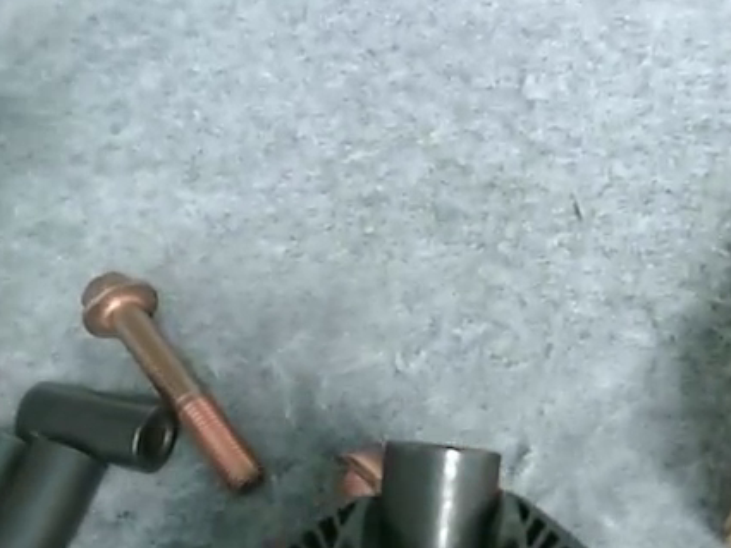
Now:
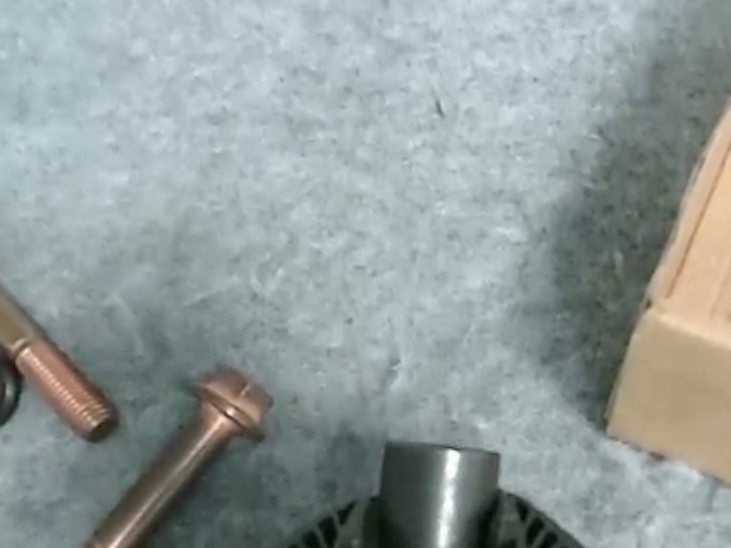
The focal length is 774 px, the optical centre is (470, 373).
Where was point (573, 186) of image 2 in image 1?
[701, 298]
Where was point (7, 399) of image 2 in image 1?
[165, 445]
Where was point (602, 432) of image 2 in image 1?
[721, 541]
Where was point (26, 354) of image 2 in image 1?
[189, 408]
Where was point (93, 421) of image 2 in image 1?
[243, 476]
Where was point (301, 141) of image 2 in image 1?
[446, 230]
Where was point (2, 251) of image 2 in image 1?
[168, 305]
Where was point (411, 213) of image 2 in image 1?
[546, 309]
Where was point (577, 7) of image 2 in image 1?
[711, 126]
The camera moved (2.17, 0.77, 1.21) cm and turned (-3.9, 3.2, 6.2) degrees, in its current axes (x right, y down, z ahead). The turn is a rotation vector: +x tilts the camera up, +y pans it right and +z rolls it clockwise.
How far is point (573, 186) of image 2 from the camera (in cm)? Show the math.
Match in image 1: (701, 298)
Lens distortion: small
Without the rotation = (701, 298) rotated by (3.9, -3.2, -6.2) degrees = (645, 224)
Shift in x = 645 - 573 = 72 px
Pixels from centre = 645 - 470 = 175 px
Depth = (focal length * move right - pixels from centre * move ahead) / shift = (774 * 2.17 - 175 * 1.21) / 72 = (1679.58 - 211.75) / 72 = 1467.83 / 72 = 20.4 cm
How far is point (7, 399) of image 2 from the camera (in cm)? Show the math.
Match in image 1: (165, 445)
Lens distortion: small
Without the rotation = (165, 445) rotated by (3.9, -3.2, -6.2) degrees = (123, 429)
Shift in x = 123 - 7 = 116 px
Pixels from centre = 123 - 470 = -347 px
Depth = (focal length * move right - pixels from centre * move ahead) / shift = (774 * 2.17 - (-347) * 1.21) / 116 = (1679.58 - (-419.87)) / 116 = 2099.45 / 116 = 18.1 cm
